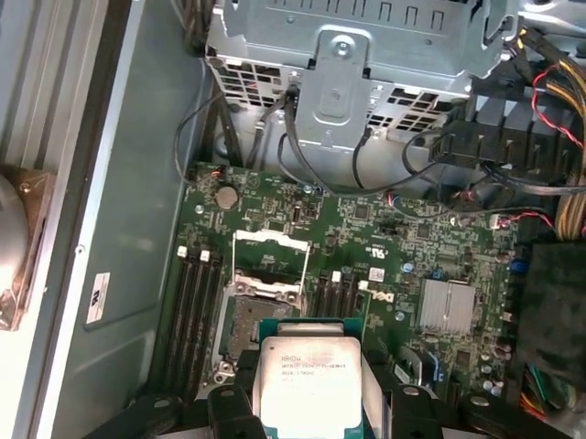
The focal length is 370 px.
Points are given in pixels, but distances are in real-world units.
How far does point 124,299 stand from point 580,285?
0.315m

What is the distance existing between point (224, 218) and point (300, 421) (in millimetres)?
212

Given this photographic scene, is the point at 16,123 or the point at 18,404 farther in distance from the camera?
the point at 16,123

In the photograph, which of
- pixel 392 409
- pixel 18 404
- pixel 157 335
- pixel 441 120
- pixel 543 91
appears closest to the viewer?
pixel 392 409

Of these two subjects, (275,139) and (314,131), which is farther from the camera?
(275,139)

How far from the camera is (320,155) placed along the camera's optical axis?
34.8 cm

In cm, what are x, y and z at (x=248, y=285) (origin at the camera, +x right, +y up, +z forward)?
(-3.7, -5.5, 32.1)

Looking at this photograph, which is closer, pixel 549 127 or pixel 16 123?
pixel 549 127

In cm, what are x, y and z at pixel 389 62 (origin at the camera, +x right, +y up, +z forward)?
(7.0, 11.5, 25.7)

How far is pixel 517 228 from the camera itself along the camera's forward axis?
0.326m

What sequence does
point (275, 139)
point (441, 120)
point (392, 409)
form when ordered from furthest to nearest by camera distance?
1. point (275, 139)
2. point (441, 120)
3. point (392, 409)

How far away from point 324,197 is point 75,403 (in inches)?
9.45

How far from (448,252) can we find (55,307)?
0.299 metres

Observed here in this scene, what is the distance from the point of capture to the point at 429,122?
1.028 ft

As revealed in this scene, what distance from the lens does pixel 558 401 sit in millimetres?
269

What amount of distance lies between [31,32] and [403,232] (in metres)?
0.430

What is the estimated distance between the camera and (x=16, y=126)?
36.8cm

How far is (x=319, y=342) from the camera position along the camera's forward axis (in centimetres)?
15.4

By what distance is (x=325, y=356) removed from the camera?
0.152 meters

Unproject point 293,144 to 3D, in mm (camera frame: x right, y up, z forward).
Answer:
(2, 58, 270)

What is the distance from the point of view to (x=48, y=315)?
18.0cm

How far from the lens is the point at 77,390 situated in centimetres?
22.1

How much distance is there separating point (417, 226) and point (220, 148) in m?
0.200
